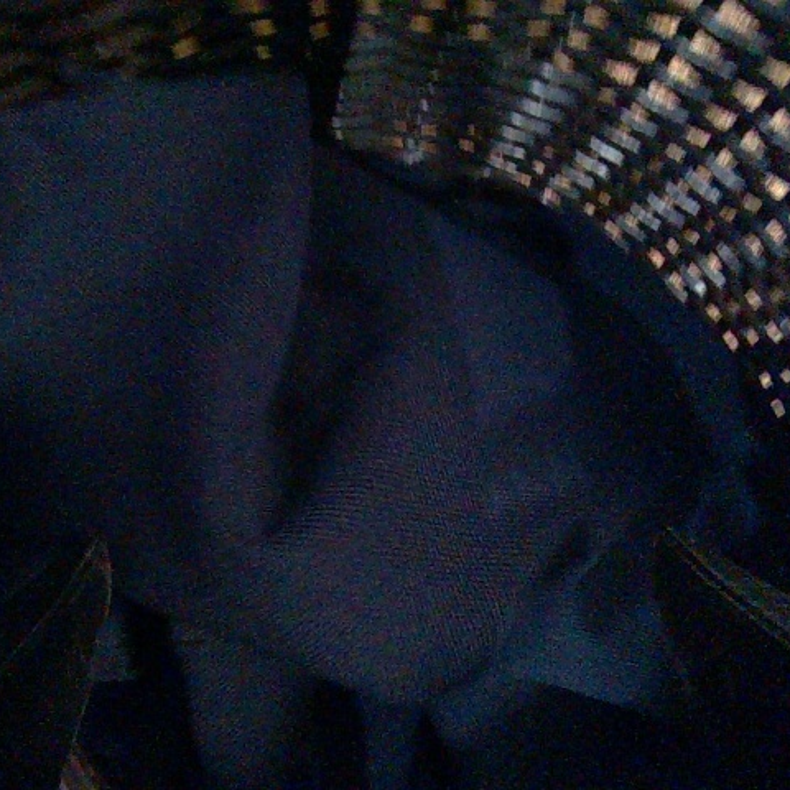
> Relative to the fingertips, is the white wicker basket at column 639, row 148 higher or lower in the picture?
The white wicker basket at column 639, row 148 is higher in the picture.
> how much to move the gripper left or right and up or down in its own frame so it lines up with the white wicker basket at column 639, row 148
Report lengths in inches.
It's 3.8 inches right and 1.4 inches up in the gripper's frame.
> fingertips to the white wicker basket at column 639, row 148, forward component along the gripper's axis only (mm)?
Looks like 147 millimetres.
